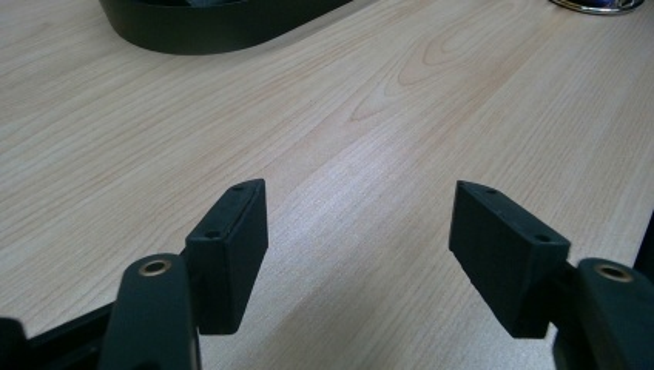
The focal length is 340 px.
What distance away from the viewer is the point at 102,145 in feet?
0.55

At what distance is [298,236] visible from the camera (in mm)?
141

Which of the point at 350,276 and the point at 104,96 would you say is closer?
the point at 350,276

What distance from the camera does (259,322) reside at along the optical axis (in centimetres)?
12.0

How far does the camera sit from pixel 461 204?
94 mm

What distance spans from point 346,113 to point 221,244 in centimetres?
13.5

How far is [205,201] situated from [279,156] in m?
0.04

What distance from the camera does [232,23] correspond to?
8.26 inches

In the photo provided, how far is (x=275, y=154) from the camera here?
16.8cm

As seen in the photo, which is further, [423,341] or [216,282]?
[423,341]

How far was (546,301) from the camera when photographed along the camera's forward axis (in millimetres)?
69

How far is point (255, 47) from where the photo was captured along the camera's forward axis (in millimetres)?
227

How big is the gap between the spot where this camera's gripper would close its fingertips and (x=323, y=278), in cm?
3.5

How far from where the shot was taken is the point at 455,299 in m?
0.13

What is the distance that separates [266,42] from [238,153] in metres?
0.10

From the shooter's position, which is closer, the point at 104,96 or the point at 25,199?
the point at 25,199

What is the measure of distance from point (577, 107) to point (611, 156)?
3.9 centimetres

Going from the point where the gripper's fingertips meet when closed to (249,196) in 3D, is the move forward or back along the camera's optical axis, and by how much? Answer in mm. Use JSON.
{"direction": "back", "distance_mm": 25}

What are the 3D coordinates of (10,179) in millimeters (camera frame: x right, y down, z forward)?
(-147, -3, 154)

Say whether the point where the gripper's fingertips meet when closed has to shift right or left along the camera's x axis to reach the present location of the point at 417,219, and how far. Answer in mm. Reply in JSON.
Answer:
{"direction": "right", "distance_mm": 30}

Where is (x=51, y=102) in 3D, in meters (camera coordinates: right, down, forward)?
(-0.155, -0.047, 0.187)

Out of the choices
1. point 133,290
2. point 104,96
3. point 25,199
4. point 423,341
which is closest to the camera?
point 133,290

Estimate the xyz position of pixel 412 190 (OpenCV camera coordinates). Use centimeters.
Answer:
(4.0, 0.2, 15.7)

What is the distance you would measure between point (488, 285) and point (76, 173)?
0.18 metres

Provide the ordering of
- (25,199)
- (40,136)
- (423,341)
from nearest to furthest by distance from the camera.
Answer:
(423,341) < (25,199) < (40,136)

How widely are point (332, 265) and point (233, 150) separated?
0.08 meters

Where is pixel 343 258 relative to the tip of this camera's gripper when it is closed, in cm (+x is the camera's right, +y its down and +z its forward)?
(-0.3, 2.2, 2.2)
